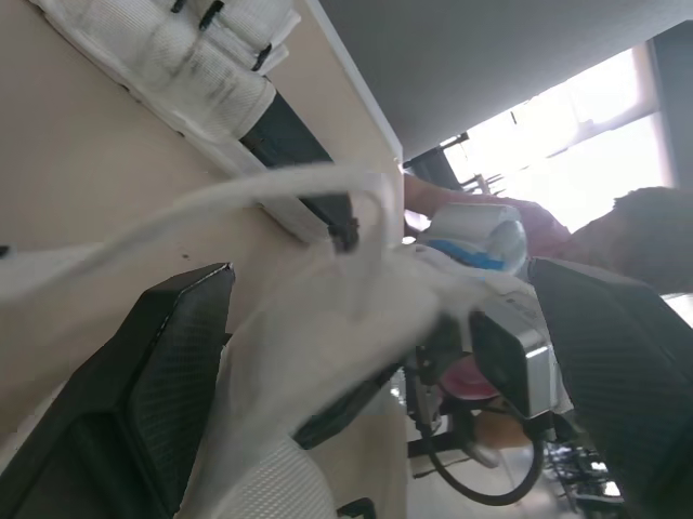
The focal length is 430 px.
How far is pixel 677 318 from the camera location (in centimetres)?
6.5

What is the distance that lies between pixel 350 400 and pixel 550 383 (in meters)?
0.079

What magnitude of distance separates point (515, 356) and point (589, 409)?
3.54 inches

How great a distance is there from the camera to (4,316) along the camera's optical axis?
0.385 ft

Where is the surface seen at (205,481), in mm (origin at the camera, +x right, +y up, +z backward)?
(-27, -43, -78)

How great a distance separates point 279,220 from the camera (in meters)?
0.274

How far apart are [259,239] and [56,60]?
0.405ft

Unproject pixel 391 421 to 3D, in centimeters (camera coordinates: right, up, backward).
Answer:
(3.0, -12.4, -31.1)

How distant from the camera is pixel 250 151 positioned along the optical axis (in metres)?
0.232

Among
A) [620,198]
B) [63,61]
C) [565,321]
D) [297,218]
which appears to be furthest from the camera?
[620,198]

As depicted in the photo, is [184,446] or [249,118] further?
[249,118]

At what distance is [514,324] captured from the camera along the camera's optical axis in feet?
0.547

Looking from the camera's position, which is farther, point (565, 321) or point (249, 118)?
point (249, 118)

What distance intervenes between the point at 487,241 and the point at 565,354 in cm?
15.9

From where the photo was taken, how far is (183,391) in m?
0.070

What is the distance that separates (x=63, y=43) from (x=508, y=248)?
0.234 m

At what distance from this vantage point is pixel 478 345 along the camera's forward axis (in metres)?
0.188

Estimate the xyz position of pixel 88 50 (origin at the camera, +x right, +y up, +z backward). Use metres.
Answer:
(-0.109, 0.084, -0.176)

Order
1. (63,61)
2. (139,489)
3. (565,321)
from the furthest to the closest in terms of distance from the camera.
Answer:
(63,61) > (565,321) > (139,489)

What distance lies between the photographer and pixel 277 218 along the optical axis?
0.273 m

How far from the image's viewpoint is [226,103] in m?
0.205

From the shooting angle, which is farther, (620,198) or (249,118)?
(620,198)
